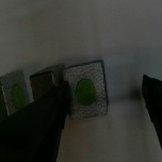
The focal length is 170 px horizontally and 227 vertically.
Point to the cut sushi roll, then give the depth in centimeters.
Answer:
[86, 91], 15.5 centimeters

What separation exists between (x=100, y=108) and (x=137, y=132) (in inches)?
1.94

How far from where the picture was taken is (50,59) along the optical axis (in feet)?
0.58

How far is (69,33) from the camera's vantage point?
0.17 m

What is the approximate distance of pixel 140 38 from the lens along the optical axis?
16.0cm

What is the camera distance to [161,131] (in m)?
0.11

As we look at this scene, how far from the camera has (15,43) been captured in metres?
0.18

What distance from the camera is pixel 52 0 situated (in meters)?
0.17

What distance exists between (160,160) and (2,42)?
0.627ft

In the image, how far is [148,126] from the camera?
0.17m

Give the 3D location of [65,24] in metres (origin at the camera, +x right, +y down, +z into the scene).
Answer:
(-0.016, -0.044, 0.170)

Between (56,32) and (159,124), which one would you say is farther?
(56,32)

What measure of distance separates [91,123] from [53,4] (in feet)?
0.33

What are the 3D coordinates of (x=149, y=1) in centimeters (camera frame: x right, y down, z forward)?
(6.7, -5.8, 15.4)

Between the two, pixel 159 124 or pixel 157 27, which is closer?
pixel 159 124

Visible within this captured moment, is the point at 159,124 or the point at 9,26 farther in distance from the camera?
the point at 9,26

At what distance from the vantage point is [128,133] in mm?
174

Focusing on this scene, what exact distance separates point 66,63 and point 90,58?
0.081 feet
